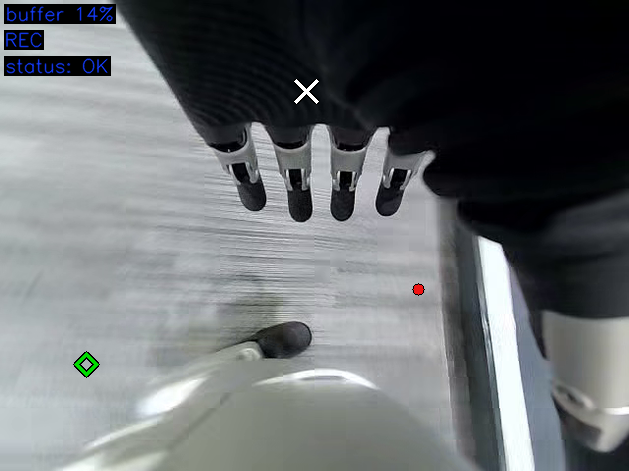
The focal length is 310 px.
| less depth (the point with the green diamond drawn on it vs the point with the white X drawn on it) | the point with the white X drawn on it |
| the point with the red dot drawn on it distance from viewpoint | 0.592 m |
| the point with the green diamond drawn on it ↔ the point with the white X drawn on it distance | 0.615 m |
